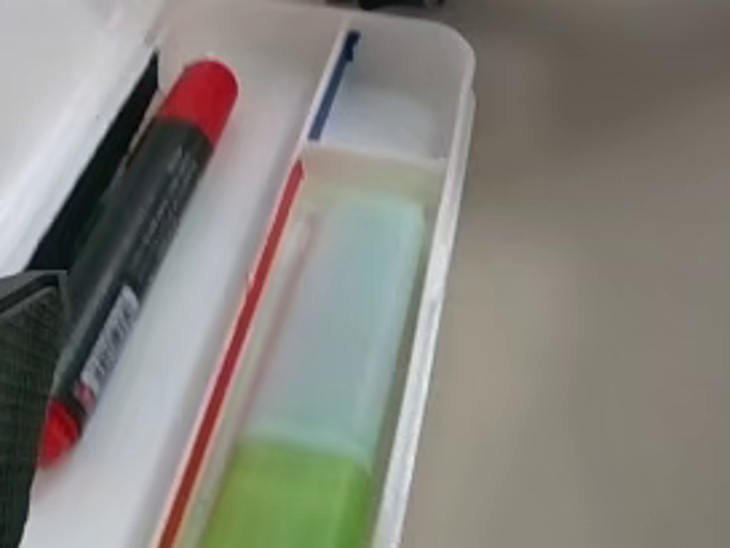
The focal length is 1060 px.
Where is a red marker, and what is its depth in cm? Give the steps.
Location: (135, 252)
Edge pixels: (84, 243), (154, 275)
Apparent size = sqrt((154 - 84)**2 + (275 - 243)**2) = 77 px
Physical size ~ 1.7 cm
Depth = focal length * physical size / apparent size = 1060 * 1.7 / 77 = 23.4 cm
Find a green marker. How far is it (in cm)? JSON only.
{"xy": [306, 463], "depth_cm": 20.0}
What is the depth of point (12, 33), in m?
0.22
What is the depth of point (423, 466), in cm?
20.2
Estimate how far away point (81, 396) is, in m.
0.21
